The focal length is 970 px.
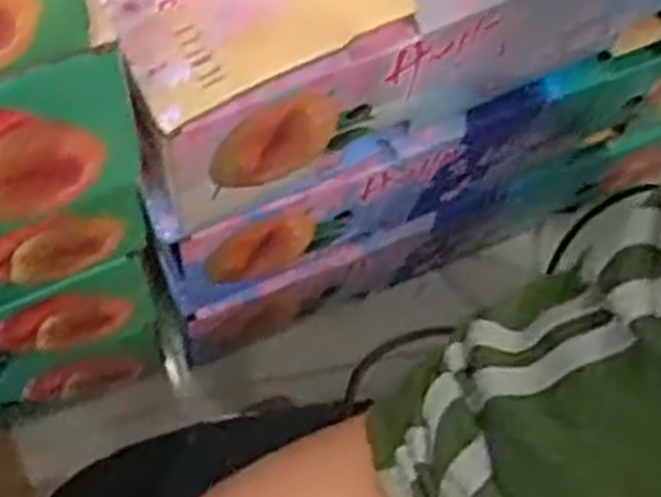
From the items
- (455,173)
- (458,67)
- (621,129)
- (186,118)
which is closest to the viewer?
(186,118)

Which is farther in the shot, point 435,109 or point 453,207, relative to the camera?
point 453,207

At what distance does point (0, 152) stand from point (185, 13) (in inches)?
5.33

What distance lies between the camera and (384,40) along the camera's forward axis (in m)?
0.447

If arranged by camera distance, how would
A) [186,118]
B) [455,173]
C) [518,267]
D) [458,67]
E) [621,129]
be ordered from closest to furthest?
[186,118] → [458,67] → [455,173] → [621,129] → [518,267]

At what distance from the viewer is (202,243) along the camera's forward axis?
0.520 m

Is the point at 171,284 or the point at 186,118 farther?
the point at 171,284

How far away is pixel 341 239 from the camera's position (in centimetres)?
60.1

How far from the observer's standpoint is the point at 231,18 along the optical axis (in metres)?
0.444

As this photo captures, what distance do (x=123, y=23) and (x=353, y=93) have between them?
0.381ft

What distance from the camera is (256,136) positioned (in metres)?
0.457

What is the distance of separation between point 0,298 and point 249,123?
0.499 feet

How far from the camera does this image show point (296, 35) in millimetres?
440

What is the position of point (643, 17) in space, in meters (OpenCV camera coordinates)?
(0.173, -0.129, 0.549)

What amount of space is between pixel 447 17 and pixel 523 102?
0.121m

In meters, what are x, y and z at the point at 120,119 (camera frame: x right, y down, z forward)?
(-0.080, -0.049, 0.360)

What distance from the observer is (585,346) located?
31.5 cm

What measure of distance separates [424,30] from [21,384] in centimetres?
32.3

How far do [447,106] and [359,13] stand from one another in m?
0.099

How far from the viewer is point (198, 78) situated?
0.425 meters

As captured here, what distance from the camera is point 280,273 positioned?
599 mm

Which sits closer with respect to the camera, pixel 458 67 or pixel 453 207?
pixel 458 67

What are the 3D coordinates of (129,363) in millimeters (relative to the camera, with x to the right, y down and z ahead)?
(-131, 74, 633)
